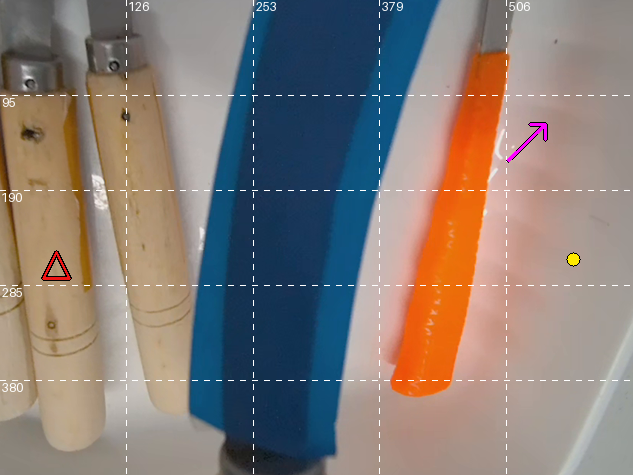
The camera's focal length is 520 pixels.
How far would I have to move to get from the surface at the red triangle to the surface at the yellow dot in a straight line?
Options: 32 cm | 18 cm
18 cm
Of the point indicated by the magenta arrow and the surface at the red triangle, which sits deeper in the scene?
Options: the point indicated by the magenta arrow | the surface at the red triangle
the point indicated by the magenta arrow
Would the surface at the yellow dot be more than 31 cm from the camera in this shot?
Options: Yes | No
No
